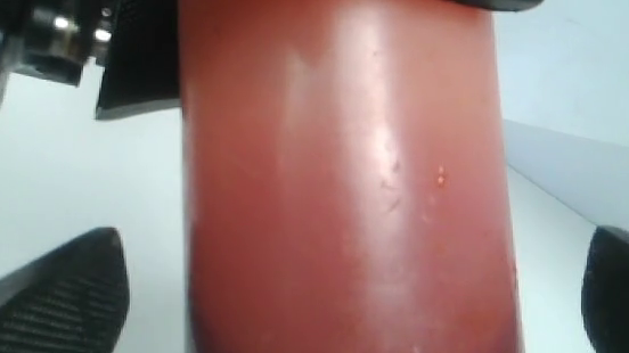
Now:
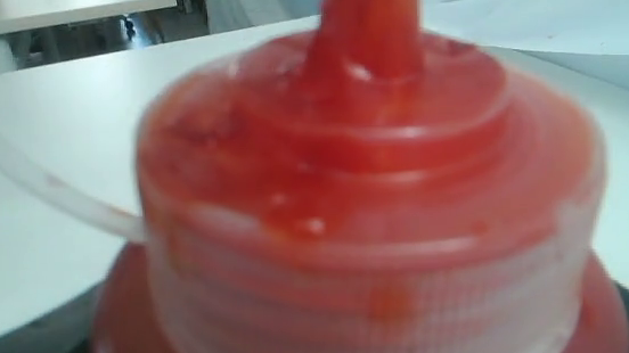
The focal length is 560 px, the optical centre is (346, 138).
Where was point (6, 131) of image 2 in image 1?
out of view
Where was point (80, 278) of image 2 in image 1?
out of view
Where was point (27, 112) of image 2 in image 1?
out of view
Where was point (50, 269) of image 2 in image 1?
out of view
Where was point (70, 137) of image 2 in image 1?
out of view
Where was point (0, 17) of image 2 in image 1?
out of view
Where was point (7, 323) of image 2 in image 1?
out of view
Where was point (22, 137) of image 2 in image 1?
out of view
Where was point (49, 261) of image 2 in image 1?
out of view
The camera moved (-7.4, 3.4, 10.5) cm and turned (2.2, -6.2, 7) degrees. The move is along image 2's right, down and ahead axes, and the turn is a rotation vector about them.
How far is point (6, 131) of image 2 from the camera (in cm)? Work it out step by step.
In image 1: out of view, so can't triangulate
Depth ≈ 55.9 cm
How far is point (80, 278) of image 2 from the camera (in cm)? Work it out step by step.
In image 1: out of view, so can't triangulate
Depth ≈ 34.1 cm
